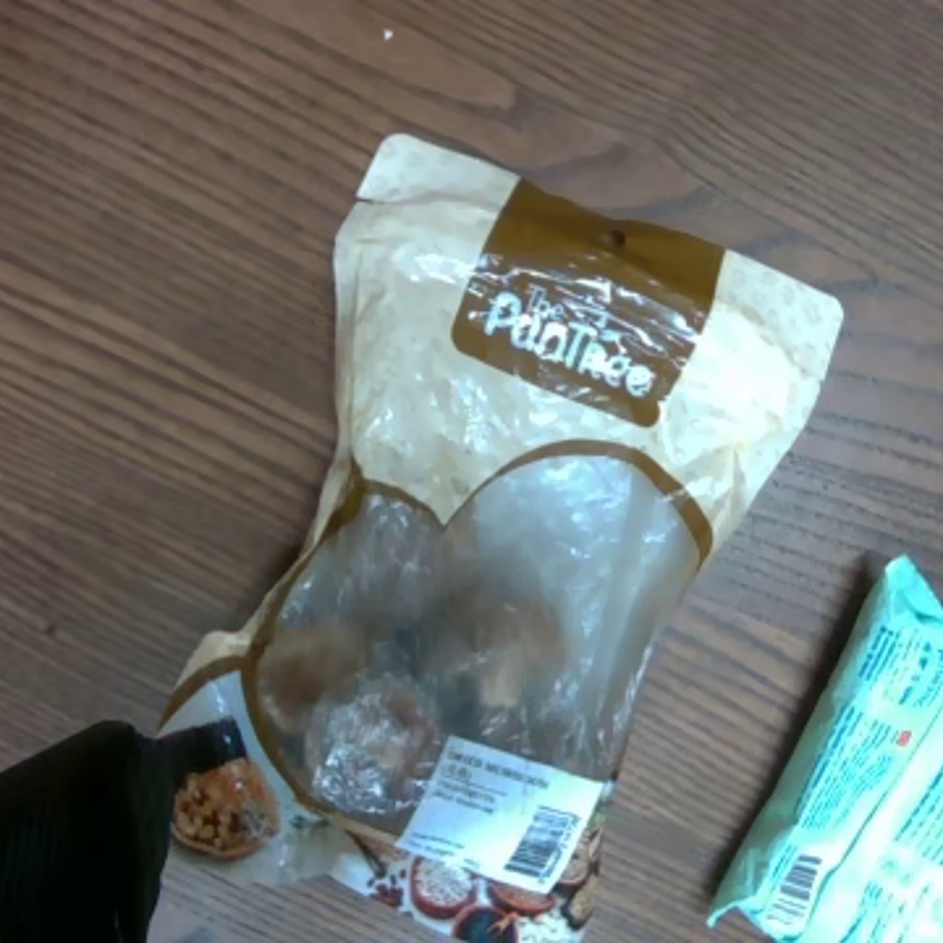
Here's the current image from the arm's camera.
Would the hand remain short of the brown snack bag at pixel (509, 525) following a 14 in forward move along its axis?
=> no
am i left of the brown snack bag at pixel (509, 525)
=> no
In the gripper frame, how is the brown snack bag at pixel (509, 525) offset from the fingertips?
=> left 0.6 in, down 1.9 in and forward 5.6 in
